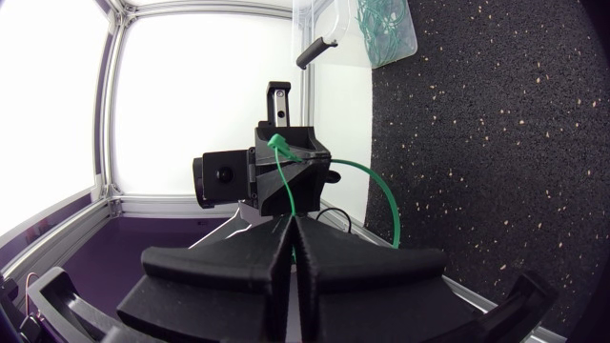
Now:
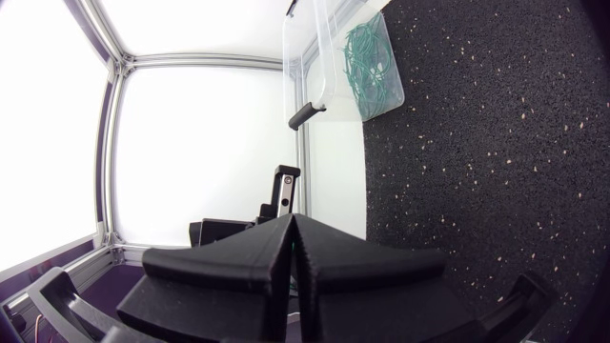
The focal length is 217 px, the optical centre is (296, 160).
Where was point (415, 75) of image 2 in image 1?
[429, 27]
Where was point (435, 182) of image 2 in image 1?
[444, 133]
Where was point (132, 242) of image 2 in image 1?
[130, 193]
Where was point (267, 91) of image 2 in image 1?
[273, 38]
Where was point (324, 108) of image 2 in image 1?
[336, 43]
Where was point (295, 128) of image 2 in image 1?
[303, 66]
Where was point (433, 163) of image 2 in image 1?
[443, 114]
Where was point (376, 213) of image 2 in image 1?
[380, 163]
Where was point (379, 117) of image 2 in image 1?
[390, 65]
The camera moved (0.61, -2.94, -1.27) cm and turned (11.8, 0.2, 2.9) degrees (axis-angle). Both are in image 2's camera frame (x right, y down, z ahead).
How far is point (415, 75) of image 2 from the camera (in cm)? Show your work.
In image 1: (429, 27)
Lens distortion: too large to triangulate
Estimated depth ≈ 31.4 cm
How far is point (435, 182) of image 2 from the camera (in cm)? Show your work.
In image 1: (444, 133)
Lens distortion: too large to triangulate
Estimated depth ≈ 28.4 cm
